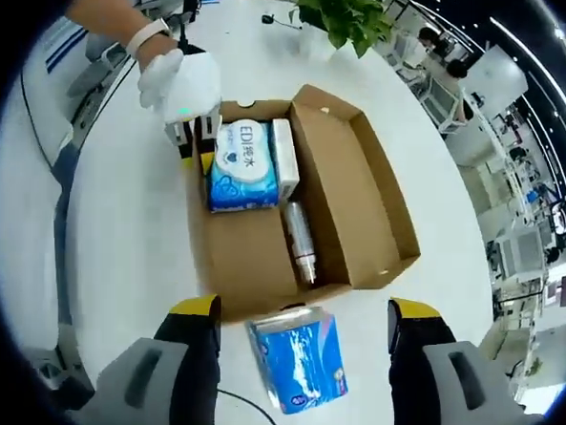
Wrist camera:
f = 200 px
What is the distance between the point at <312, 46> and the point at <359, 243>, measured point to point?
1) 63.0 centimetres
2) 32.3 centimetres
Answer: 1
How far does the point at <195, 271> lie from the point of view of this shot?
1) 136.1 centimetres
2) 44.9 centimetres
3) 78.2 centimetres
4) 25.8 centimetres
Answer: 4
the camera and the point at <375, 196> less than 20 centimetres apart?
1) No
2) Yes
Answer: 1
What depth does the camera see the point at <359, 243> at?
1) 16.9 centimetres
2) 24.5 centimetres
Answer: 2
